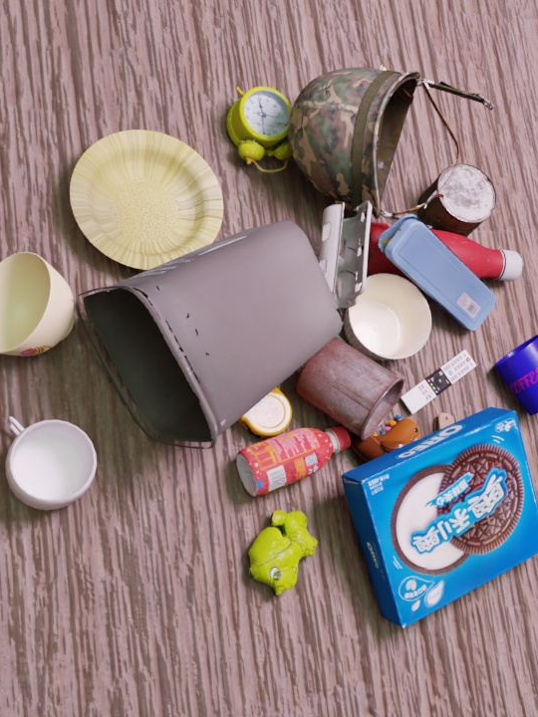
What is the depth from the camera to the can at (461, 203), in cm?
128.0
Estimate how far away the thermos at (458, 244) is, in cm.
124.9
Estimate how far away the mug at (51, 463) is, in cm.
100.1
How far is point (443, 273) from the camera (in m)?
1.177
